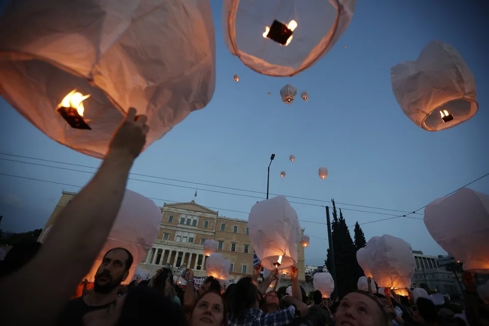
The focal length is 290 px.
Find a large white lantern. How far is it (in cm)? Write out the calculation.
Position in the image: (435, 88)
Edge pixels: (413, 61), (463, 121)
Apparent size = √((463 − 413)² + (121 − 61)²) = 78 px
True size ≈ 80.0 cm
Distance from the camera = focal length × true size / apparent size = 290 × 80.0 / 78 = 297.4 cm
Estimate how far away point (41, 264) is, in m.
0.965
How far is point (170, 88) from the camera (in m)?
1.426
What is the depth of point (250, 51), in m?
1.895
